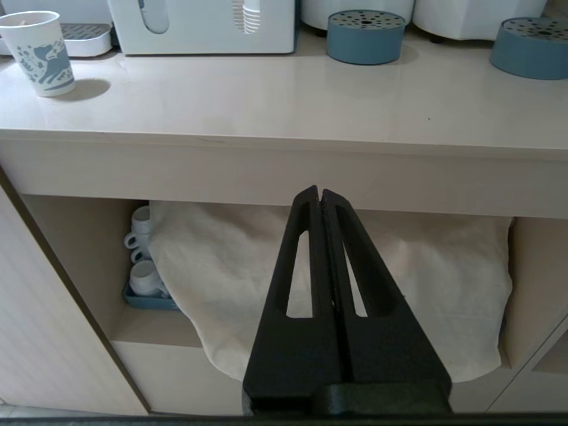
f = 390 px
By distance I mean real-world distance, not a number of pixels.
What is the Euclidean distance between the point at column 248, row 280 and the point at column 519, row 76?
55.3 centimetres
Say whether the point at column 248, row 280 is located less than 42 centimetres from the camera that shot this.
No
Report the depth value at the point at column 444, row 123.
44.2 centimetres
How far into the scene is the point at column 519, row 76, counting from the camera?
54.4 centimetres
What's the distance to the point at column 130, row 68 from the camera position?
58.3 centimetres
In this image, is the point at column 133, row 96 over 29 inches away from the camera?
No
